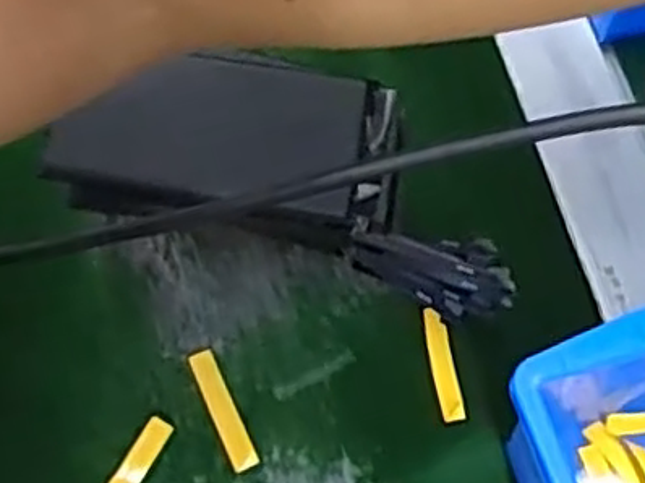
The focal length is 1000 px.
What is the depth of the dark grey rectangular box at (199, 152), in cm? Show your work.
Opposite edges: (53, 125), (398, 182)
Real size ≈ 9.6 cm
Apparent size = √((398 − 53)² + (182 − 125)²) = 350 px
Distance from the camera = focal length × real size ÷ apparent size = 1000 × 9.6 ÷ 350 = 27.4 cm
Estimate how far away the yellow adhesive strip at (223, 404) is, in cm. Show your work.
Opposite edges: (196, 352), (249, 470)
Real size ≈ 4.0 cm
Apparent size = √((249 − 196)² + (470 − 352)²) = 129 px
Distance from the camera = focal length × real size ÷ apparent size = 1000 × 4.0 ÷ 129 = 31.0 cm
